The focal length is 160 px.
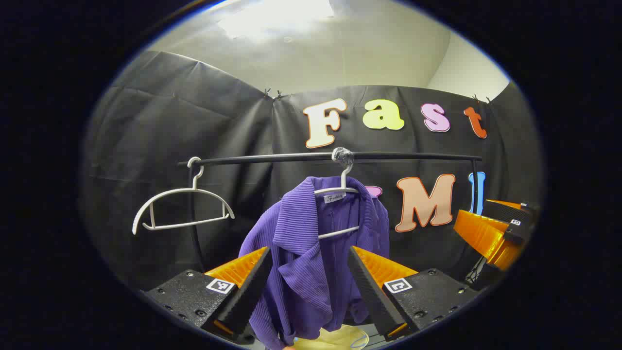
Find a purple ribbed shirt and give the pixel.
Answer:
(311,253)

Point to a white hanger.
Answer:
[343, 182]

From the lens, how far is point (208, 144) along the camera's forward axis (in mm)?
569

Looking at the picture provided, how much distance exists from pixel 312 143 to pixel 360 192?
0.604 m

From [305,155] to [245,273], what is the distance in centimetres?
24.9

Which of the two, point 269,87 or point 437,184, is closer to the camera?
point 437,184

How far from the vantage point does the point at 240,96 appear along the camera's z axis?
0.752 metres

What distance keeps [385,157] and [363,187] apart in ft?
0.280

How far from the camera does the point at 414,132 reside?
0.646 metres

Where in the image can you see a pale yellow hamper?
[335, 338]

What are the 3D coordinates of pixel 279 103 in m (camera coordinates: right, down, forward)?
(-0.227, -0.614, 1.023)

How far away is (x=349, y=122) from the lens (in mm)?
780

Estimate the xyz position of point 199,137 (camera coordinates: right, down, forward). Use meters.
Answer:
(-0.471, -0.186, 0.527)

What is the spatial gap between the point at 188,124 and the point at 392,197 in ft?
3.116

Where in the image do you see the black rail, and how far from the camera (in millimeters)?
(328,156), 293 millimeters

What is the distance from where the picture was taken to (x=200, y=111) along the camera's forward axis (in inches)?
20.29

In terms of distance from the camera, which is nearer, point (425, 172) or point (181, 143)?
point (181, 143)

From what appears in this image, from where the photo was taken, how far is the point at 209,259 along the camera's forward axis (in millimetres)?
478

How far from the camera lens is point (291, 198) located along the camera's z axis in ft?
0.614

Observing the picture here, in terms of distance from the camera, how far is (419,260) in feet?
1.746

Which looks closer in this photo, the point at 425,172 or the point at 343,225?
the point at 343,225
